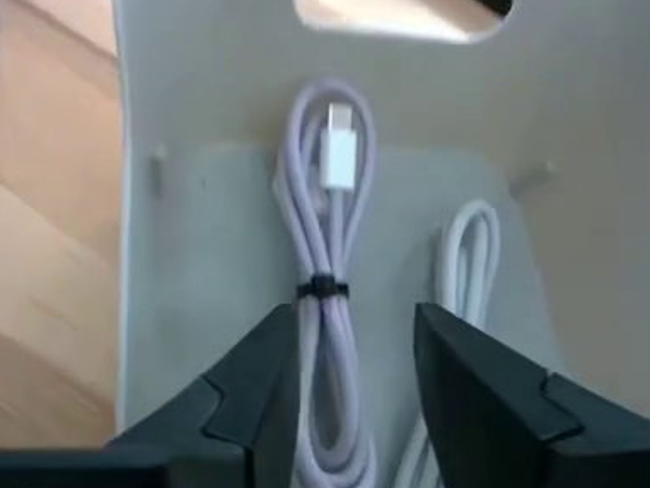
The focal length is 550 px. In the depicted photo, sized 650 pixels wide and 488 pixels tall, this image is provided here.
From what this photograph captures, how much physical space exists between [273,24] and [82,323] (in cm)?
9.3

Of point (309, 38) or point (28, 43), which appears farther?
point (28, 43)

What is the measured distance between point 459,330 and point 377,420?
0.071 m

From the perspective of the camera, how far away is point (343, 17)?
8.44 inches

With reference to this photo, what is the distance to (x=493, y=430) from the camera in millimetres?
77

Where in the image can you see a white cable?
(456, 277)

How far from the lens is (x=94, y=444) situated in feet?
0.453

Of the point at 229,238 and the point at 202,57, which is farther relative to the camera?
the point at 229,238

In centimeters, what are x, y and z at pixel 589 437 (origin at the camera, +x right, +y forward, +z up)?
(2.9, 6.2, -2.1)

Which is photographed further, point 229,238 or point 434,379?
point 229,238

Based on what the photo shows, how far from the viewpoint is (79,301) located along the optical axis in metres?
0.150

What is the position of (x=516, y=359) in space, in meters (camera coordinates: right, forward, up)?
(0.029, 0.084, -0.017)

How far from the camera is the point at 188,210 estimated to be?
16.4 cm

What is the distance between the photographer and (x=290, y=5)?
0.445ft

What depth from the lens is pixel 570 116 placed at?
17.4 centimetres

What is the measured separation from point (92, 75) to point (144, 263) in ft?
0.225

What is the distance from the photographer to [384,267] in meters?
0.176

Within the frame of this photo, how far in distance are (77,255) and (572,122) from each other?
15.3 cm
